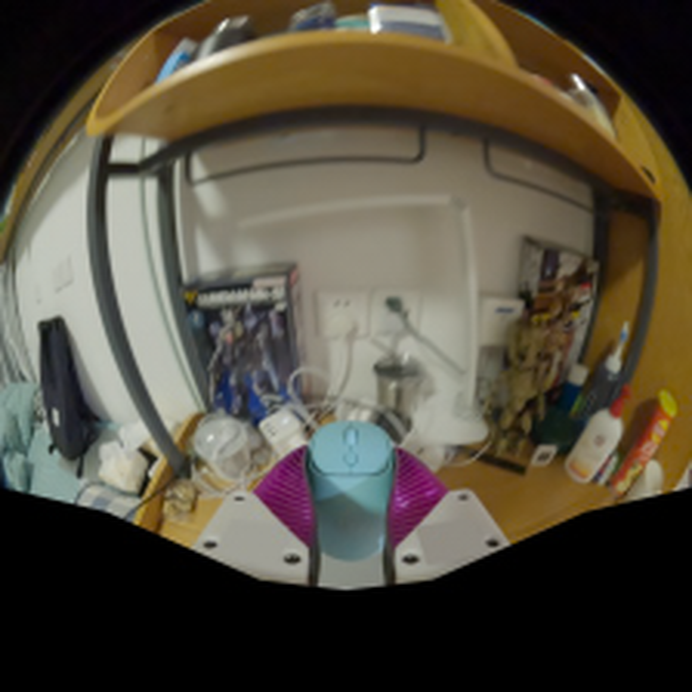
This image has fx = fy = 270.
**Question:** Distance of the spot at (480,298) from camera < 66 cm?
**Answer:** yep

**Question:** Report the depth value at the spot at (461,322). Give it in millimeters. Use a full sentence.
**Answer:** The spot at (461,322) has a depth from the camera of 482 mm.

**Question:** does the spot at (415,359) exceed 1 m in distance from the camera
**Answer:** nope

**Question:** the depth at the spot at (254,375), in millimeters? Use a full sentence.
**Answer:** Relative to the camera, the spot at (254,375) sits at a depth of 444 mm.

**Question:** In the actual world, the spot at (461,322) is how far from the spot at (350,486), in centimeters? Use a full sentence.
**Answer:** Measured in 3D, the distance from the spot at (461,322) to the spot at (350,486) is 44.2 cm.

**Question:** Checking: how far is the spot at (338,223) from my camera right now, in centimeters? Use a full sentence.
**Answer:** Along the camera's viewing axis, the spot at (338,223) is 40.8 cm out.

